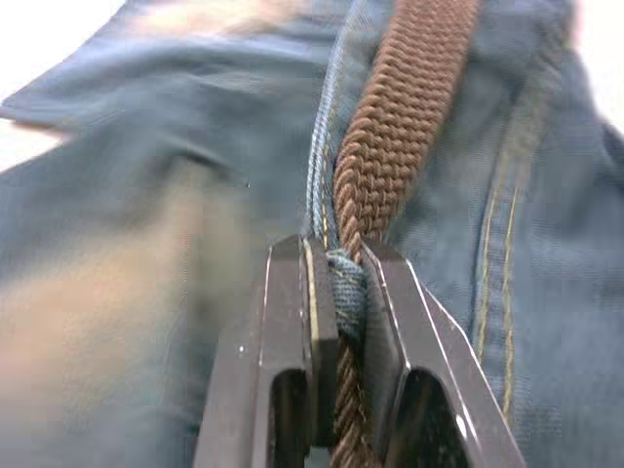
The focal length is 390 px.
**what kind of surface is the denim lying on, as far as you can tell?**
a bright white surface

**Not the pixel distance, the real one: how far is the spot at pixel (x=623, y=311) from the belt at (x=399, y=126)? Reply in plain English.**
The segment joining the spot at pixel (x=623, y=311) and the belt at (x=399, y=126) has a length of 98 millimeters.

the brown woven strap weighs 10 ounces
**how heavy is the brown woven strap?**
the brown woven strap weighs 10 ounces.

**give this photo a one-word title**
denim

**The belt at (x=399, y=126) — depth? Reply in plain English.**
Measured from the camera, the belt at (x=399, y=126) is 109 millimeters away.

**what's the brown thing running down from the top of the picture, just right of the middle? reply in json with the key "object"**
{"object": "braided belt"}

